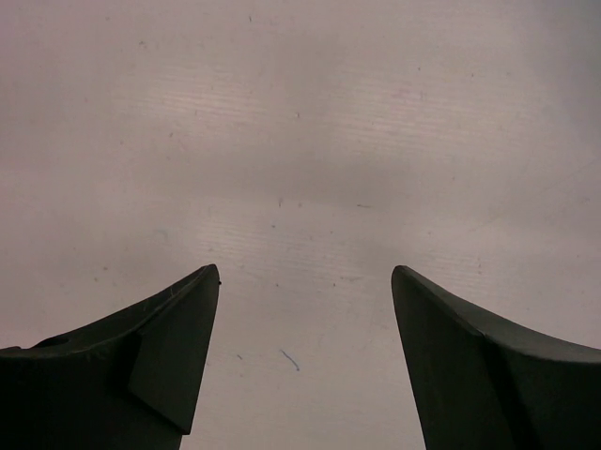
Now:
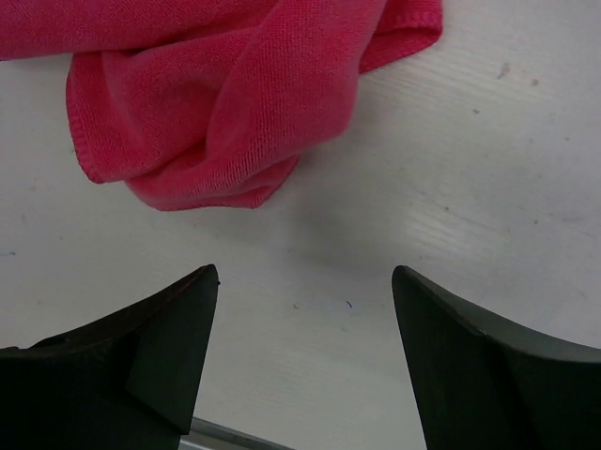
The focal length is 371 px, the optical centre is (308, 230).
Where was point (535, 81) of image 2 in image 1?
[302, 204]
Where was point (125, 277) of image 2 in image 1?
hidden
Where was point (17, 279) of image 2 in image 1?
hidden
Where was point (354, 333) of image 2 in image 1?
[251, 379]
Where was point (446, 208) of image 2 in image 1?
[279, 286]
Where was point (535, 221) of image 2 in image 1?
[337, 285]
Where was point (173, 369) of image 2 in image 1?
on the gripper
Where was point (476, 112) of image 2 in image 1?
[276, 227]
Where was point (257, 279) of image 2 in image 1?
hidden
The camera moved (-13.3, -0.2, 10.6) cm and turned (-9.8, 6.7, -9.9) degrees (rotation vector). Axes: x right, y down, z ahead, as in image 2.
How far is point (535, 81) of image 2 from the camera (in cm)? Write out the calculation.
Match in image 1: (302, 204)
Lens distortion: small
Corrected for the turn = (302, 204) rotated by (9.8, -6.7, 9.9) degrees = (268, 134)
Parallax in x = 268 - 535 = -267 px
Pixels from centre = 268 - 308 = -40 px
Depth = (focal length × move right - pixels from centre × move ahead) / parallax = (371 × (-13.3) - (-40) × 10.6) / (-267) = (-4934.3 - (-424)) / (-267) = -4510.3 / (-267) = 16.9 cm
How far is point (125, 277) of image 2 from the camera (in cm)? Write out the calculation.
Match in image 1: hidden, so can't triangulate
Estimated depth ≈ 22.5 cm
